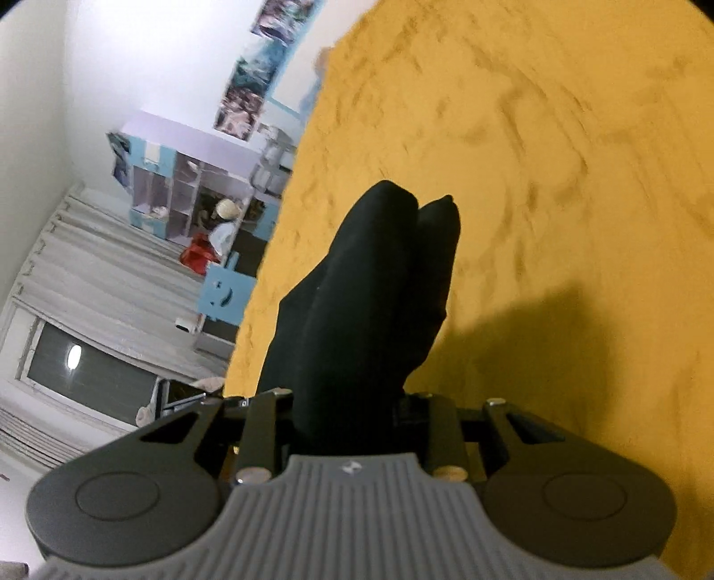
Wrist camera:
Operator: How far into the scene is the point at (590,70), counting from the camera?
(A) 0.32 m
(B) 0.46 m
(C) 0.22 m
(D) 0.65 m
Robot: C
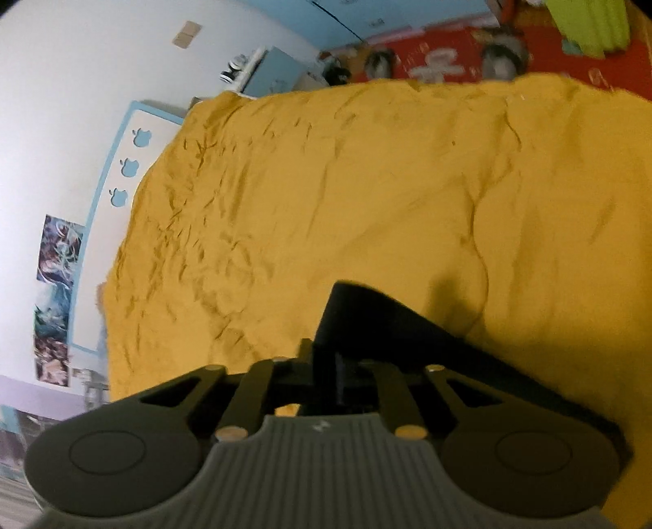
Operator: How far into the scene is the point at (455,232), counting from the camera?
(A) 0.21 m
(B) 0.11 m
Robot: A
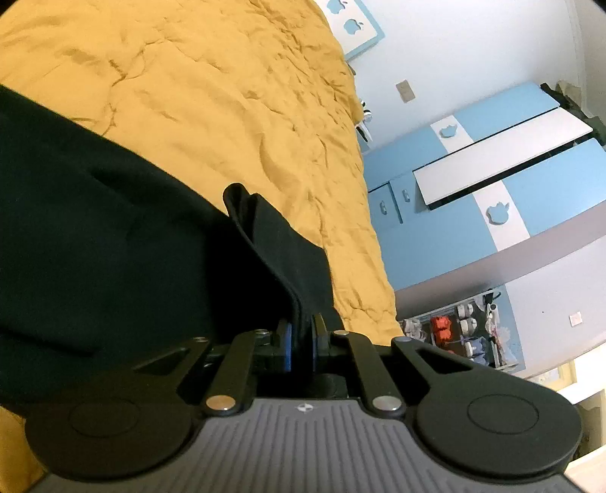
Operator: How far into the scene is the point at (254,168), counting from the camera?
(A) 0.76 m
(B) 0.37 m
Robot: B
